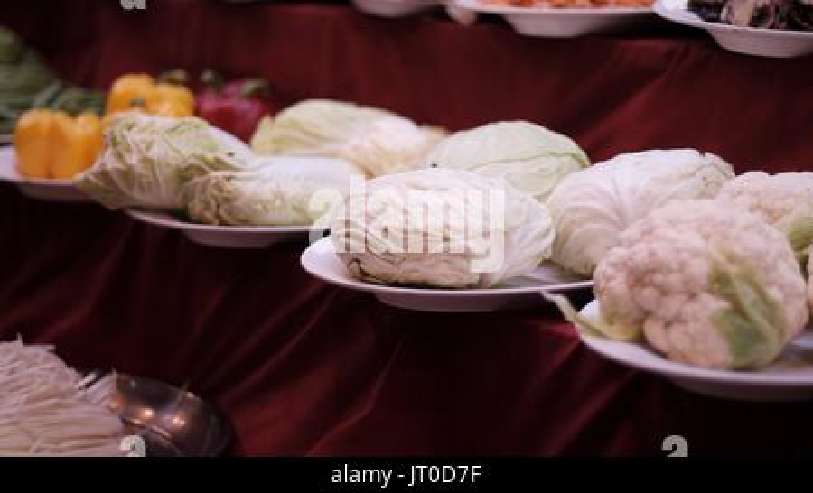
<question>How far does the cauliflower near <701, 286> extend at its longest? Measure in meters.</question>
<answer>roughly 0.189 meters</answer>
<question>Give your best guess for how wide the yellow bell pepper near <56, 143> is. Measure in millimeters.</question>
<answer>roughly 79 millimeters</answer>
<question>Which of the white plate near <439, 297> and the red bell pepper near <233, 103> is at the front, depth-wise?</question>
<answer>the white plate</answer>
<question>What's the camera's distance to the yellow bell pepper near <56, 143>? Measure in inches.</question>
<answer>roughly 80.3 inches</answer>
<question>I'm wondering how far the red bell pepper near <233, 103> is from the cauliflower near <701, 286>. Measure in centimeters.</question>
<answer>roughly 100.1 centimeters</answer>
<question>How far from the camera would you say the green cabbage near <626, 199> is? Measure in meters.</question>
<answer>roughly 1.489 meters</answer>
